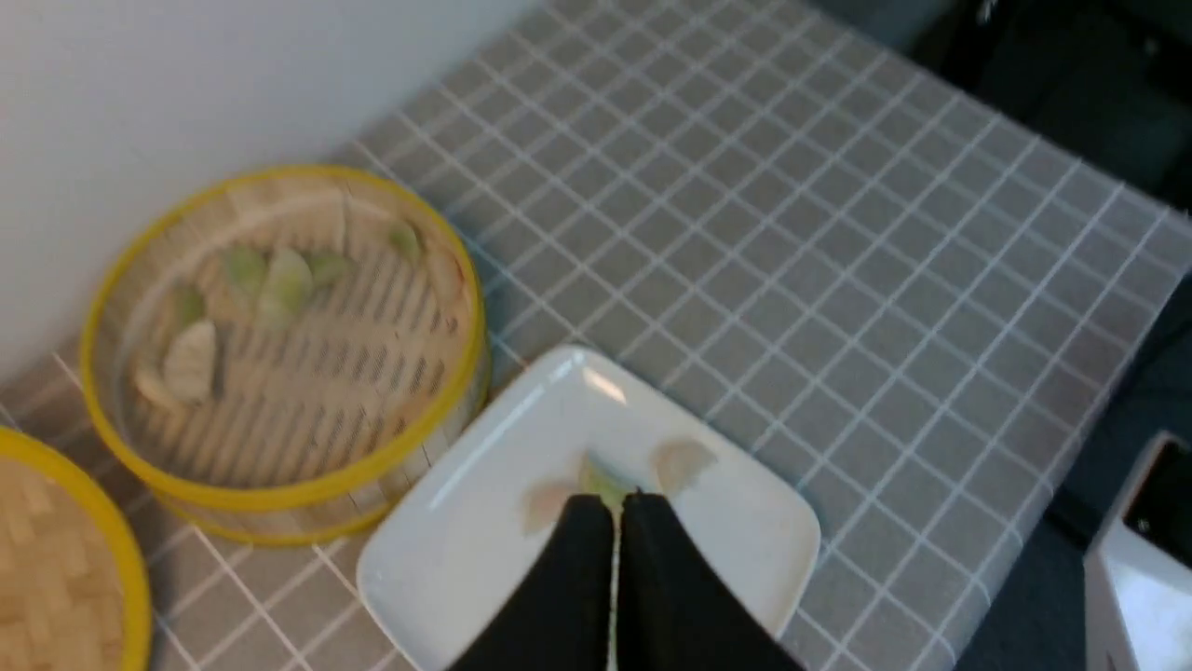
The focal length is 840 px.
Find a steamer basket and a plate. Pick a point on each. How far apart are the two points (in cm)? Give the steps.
Steamer basket: at (279, 484), depth ~ 54.3 cm
Plate: at (447, 560), depth ~ 54.6 cm
Offset across the image ~ 11.8 cm
Depth offset = 54.6 - 54.3 = 0.3 cm
Straight-line distance = sqrt(offset across the image**2 + depth offset**2) = sqrt(11.8**2 + 0.3**2) = 11.8 cm
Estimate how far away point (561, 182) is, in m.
0.726
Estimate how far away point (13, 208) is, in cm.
54.6
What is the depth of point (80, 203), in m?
0.583
